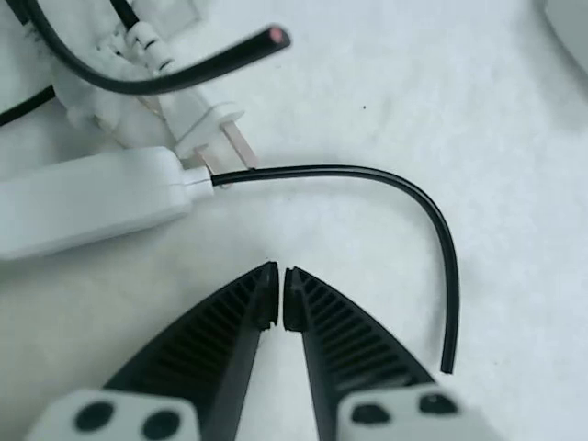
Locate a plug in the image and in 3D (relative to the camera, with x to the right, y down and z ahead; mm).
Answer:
(216,129), at (-27, -28, 128)

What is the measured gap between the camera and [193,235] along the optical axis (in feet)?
0.408

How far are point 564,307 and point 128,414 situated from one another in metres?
0.132

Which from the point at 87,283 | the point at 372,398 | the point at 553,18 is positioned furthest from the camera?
the point at 553,18

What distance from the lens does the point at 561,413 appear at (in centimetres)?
13.1

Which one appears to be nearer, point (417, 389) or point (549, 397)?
point (417, 389)

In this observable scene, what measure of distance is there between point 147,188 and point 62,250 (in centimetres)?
3.0

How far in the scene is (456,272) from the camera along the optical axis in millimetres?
131

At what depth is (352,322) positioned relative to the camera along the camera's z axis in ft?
0.342

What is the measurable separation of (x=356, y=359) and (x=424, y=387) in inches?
0.65

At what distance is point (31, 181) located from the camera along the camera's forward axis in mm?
117

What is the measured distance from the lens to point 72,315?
0.388 ft

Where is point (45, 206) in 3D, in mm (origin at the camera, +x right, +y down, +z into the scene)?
(-73, -4, 117)

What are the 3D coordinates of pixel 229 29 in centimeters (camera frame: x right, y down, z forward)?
(-2.3, -6.0, 13.1)

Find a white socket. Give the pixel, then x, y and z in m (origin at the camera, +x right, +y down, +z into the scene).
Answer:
[87,203], at (-0.062, -0.005, 0.119)

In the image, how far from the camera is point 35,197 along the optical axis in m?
0.117

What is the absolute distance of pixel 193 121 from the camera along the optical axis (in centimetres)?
12.7

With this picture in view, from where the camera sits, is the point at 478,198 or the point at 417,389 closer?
the point at 417,389
